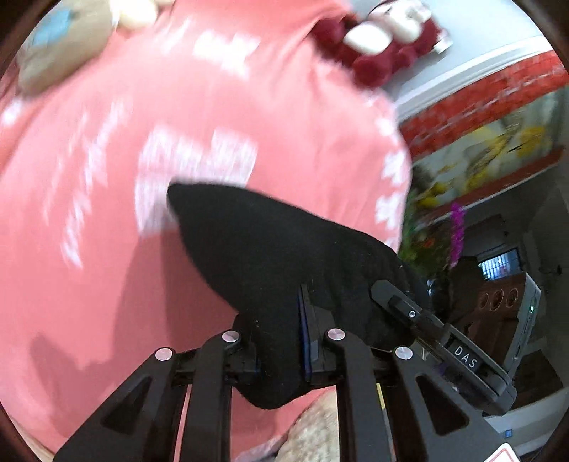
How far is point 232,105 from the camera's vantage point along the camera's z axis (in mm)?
427

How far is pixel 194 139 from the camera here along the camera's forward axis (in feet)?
1.081

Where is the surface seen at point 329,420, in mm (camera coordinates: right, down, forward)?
(82, 344, 299)

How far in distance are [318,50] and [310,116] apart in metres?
0.404

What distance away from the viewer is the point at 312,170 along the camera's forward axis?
0.568m

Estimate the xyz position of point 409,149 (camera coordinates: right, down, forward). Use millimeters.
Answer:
(604, -432, 894)

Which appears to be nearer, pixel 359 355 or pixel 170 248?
pixel 359 355

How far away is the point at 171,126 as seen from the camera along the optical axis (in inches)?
12.03

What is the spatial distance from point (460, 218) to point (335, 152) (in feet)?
3.199

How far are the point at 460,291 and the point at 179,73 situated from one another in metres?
3.922

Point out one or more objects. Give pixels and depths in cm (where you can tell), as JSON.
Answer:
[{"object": "small black knitted garment", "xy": [270, 256]}, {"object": "pink plush blanket", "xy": [107, 220], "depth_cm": 21.0}]

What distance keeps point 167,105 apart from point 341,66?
740 millimetres

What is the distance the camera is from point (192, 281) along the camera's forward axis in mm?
266

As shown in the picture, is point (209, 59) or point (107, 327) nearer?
point (107, 327)

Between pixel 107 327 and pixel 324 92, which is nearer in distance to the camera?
pixel 107 327

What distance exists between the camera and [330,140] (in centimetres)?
57.6

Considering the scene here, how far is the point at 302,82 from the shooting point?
0.624 m

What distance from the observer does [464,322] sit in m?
2.419
